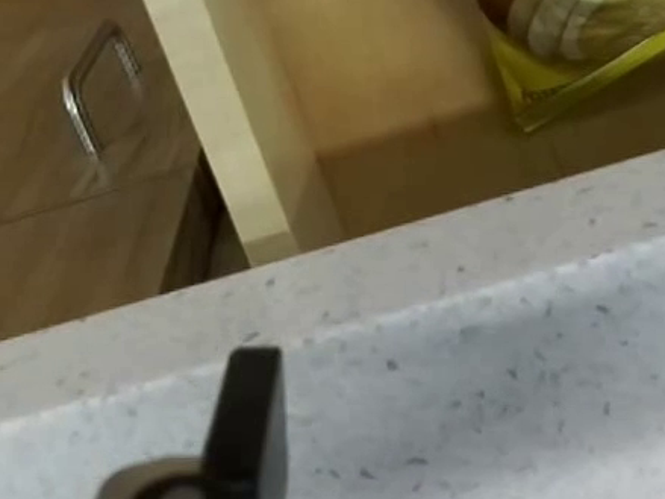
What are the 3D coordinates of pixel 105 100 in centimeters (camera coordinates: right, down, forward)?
(-10.5, -6.9, 51.9)

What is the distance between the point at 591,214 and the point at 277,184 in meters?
0.09

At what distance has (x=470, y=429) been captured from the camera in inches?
8.63

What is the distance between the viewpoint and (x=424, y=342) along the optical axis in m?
0.21

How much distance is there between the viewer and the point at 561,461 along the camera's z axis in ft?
0.73

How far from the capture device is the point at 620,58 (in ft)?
1.04

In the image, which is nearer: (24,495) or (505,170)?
(24,495)

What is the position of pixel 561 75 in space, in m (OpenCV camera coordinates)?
(0.067, -0.051, 0.323)

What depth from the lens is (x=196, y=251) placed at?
0.36 meters

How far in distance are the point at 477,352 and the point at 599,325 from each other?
0.93 inches

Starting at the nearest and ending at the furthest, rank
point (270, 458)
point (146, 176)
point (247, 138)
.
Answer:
point (270, 458) → point (247, 138) → point (146, 176)

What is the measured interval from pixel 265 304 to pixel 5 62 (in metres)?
0.49

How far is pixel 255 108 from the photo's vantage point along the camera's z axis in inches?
10.61

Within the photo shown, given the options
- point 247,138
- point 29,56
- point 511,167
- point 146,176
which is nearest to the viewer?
point 247,138

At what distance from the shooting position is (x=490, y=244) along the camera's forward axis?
0.22 metres

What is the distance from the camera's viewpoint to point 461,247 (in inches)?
8.73

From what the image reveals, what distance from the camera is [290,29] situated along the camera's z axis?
339mm

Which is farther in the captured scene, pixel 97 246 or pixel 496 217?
pixel 97 246

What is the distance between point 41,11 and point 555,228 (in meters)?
0.65

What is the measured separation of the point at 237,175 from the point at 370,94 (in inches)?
3.81

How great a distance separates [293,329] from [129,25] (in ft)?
1.57

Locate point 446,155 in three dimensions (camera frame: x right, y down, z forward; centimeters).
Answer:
(3.7, -3.0, 35.8)
